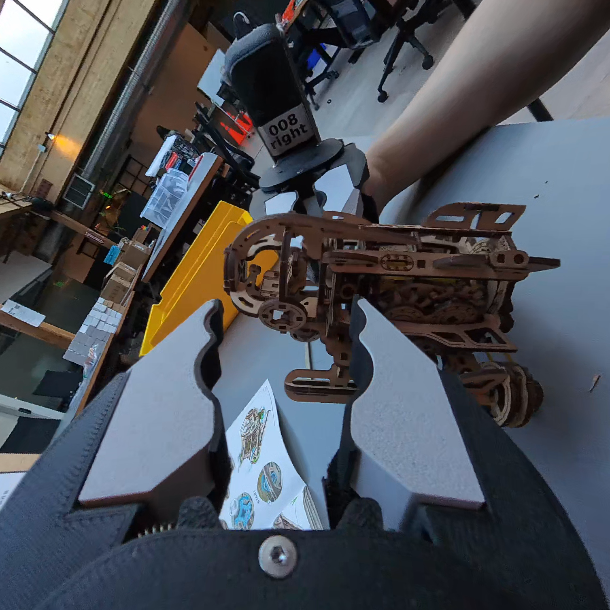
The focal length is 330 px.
Q1. Distance from camera: which is greater, pixel x=410, y=301 or pixel x=76, y=402? Tell me briefly.
A1. That would be pixel x=76, y=402.

Q2. Estimate, in the real 3D scene, the distance from pixel x=79, y=471 to pixel x=410, y=301. Give it in inches. Tell me briefly.
A2. Best guess: 5.2 inches.

Q3. Is pixel x=347, y=76 nearer to the point the photo was taken from than pixel x=569, y=270? Write 1 for yes and 0 for no.
A3. 0

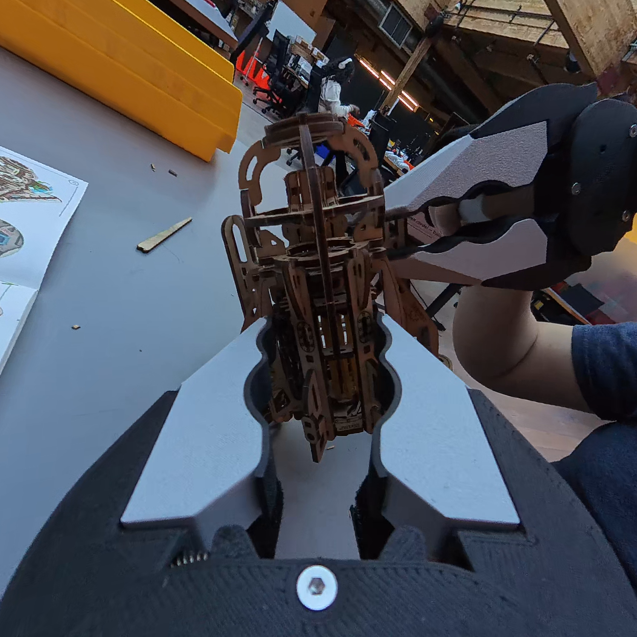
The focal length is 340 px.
Q4. Distance from camera: which is greater, pixel x=551, y=452 or pixel x=562, y=172? Tell me briefly.
A4. That would be pixel x=551, y=452.

Q5. Estimate, in the real 3D scene, the distance from pixel x=160, y=348 to pixel x=562, y=172. Give it in inches. Tell me briefly.
A5. Best guess: 9.5 inches.

Q6. Is pixel x=141, y=106 nearer to the point the photo was taken from than pixel x=0, y=272? Write 1 for yes and 0 for no.
A6. 0

